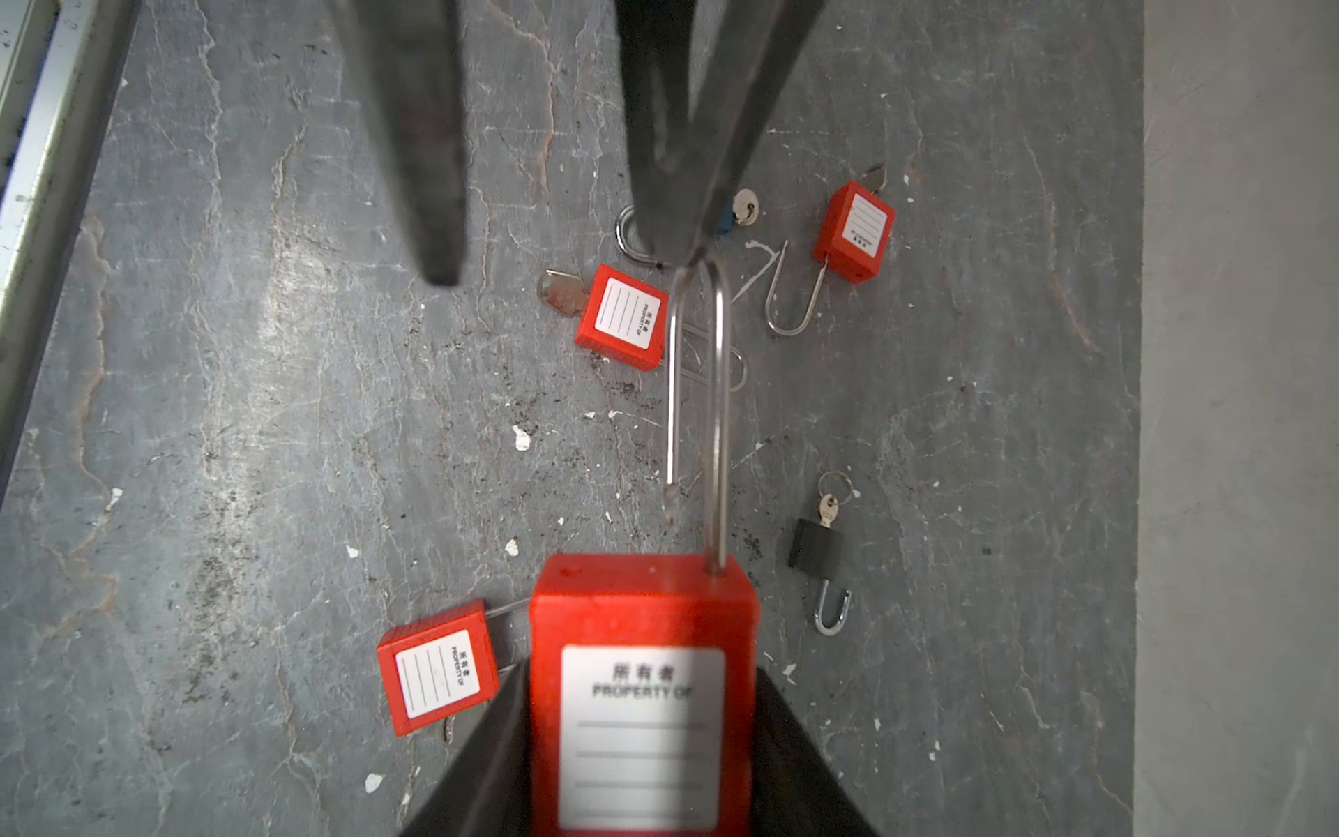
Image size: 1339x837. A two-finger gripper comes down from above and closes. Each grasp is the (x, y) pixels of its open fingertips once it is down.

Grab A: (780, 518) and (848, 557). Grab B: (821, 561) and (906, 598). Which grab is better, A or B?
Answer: A

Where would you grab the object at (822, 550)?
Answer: [[780, 522], [849, 547]]

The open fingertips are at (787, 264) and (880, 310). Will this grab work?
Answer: No

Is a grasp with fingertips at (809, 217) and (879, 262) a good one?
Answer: Yes

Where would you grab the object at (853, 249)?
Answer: [[794, 229], [886, 276]]

